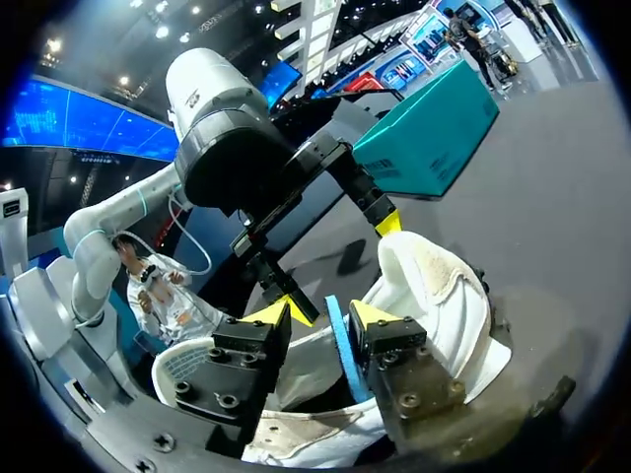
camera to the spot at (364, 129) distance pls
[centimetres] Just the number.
74.1
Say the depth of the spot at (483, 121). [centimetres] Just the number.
28.1
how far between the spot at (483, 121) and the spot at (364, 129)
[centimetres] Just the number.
51.4
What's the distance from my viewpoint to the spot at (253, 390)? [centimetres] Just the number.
4.8
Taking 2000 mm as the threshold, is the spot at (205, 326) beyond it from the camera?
Nope.
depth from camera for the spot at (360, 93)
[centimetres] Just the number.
237.7
